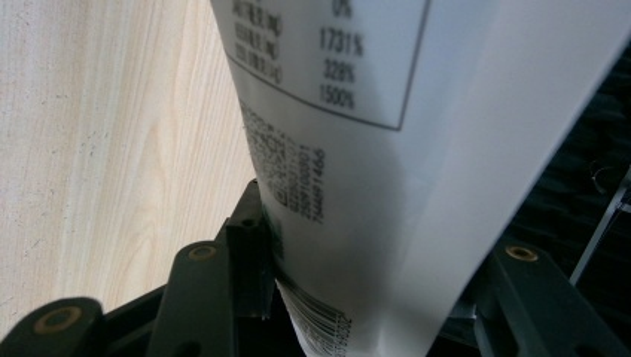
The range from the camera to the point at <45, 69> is 13.5 centimeters.
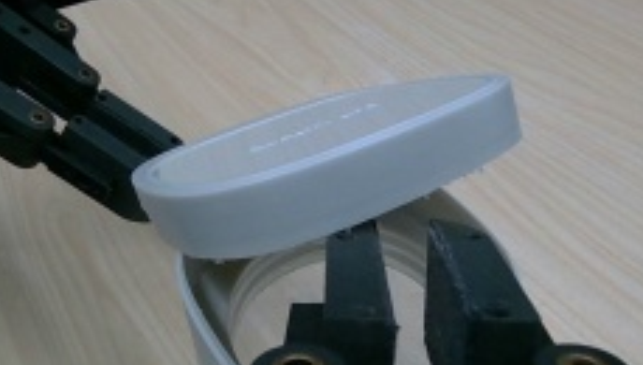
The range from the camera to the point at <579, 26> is 43.1 centimeters.
